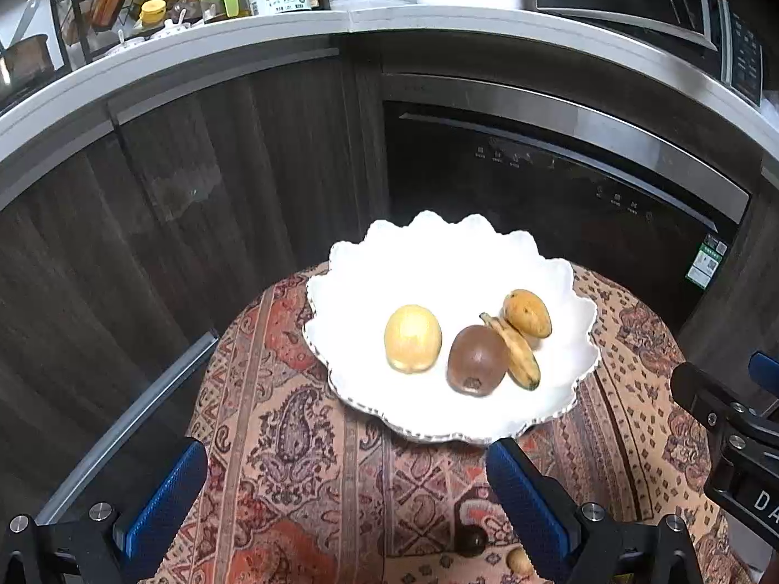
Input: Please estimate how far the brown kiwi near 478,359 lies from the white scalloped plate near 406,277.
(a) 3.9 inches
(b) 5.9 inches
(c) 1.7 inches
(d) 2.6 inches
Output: b
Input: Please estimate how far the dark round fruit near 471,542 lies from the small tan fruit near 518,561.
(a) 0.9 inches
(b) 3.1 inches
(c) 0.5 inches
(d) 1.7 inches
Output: d
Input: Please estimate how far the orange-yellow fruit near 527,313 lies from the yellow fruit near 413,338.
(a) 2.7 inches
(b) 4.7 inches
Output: b
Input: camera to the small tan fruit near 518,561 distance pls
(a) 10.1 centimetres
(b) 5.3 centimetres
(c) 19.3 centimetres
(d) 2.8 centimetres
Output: c
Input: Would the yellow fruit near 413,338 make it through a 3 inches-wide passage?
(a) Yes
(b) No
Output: a
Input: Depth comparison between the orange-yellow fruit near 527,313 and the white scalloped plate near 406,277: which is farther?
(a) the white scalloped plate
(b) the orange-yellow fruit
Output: a
